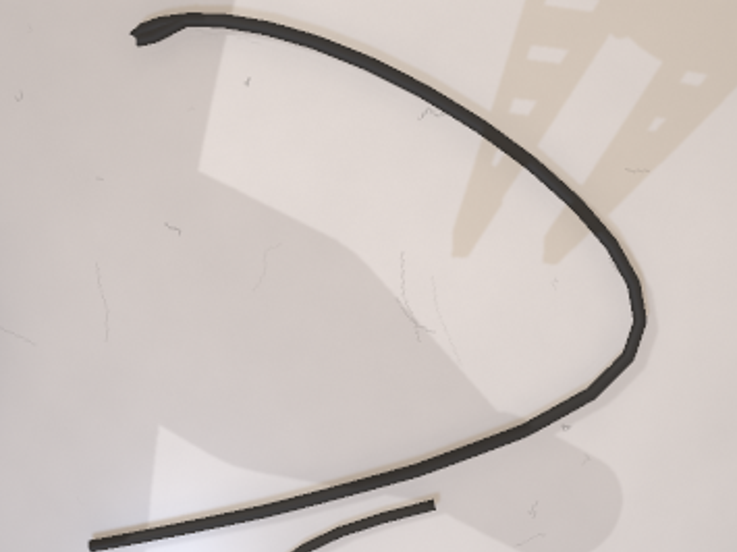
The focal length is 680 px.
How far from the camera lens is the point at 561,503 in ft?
0.645

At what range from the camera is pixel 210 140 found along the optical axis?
0.602 feet

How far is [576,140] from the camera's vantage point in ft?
0.598

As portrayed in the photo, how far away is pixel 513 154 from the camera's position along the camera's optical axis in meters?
0.179

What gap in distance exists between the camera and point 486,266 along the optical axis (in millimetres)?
187

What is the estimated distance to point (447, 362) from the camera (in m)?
0.191

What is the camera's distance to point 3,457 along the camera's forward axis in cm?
19.7

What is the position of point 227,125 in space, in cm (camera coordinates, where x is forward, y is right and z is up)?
(18.3, -3.9, 4.2)

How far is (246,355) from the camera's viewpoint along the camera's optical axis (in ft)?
0.628

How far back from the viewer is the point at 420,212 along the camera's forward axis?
0.186 m
